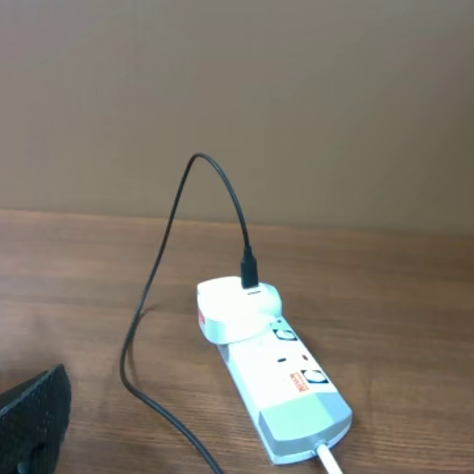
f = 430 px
Query: how far r the fingers from the socket at (x=274, y=382)
(1) 140 millimetres
(2) 392 millimetres
(3) 235 millimetres
(4) 655 millimetres
Result: 3
